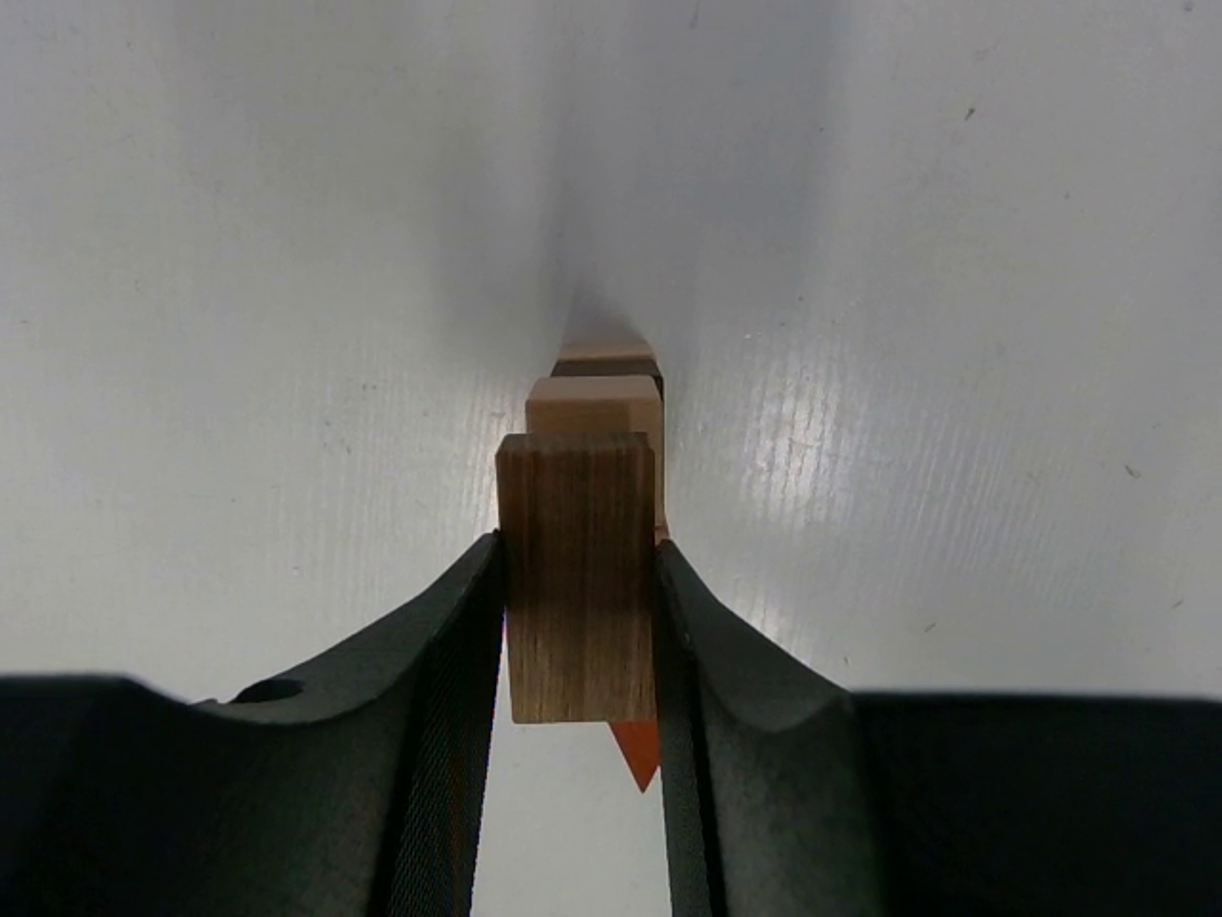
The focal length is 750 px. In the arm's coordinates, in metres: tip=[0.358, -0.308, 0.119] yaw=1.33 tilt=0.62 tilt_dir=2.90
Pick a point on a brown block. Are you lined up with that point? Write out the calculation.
Brown block: pixel (575, 491)
Where the gripper would land if lowered straight down: (578, 552)
Offset right in the image ≈ 0.000 m
Offset up in the image ≈ 0.013 m
Image right, in the arm's axes = (cos(yaw), sin(yaw)) = (cos(1.33), sin(1.33)) = (0.238, 0.971)
Image up, in the arm's axes = (-sin(yaw), cos(yaw)) = (-0.971, 0.238)
Move = offset right * image right + offset up * image up = 0.000 * (0.238, 0.971) + 0.013 * (-0.971, 0.238) = (-0.013, 0.003) m
Target = tip + move = (0.358, -0.308) + (-0.013, 0.003) = (0.345, -0.305) m
Distance to move = sqrt((-0.013)^2 + 0.003^2) = 0.013 m
Lined up (within 0.02 m)? 0.013 < 0.02, so yes
